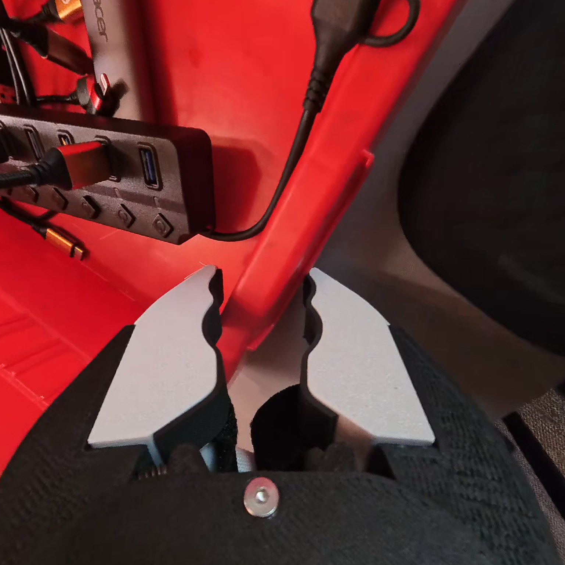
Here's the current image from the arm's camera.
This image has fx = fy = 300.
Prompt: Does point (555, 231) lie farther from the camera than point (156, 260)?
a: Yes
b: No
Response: b: No

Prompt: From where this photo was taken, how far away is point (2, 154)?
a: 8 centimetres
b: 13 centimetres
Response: b: 13 centimetres

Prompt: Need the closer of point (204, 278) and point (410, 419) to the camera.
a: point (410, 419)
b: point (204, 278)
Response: a: point (410, 419)

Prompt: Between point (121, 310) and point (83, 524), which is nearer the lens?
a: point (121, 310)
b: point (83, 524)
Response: b: point (83, 524)

